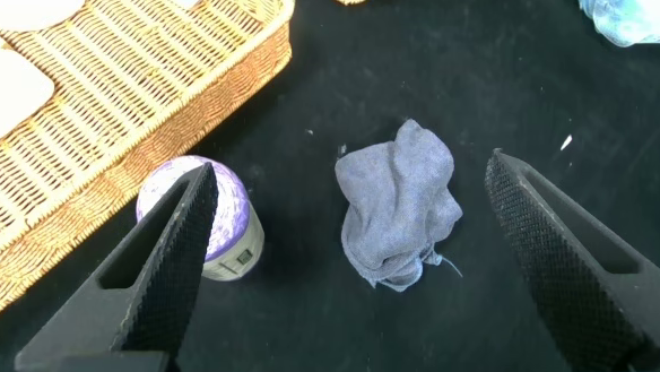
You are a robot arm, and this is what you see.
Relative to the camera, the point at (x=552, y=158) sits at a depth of 365 mm.
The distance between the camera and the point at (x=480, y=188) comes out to 344 mm.
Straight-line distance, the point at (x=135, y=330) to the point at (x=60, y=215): 241 mm.
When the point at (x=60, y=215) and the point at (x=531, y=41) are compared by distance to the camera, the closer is the point at (x=60, y=215).
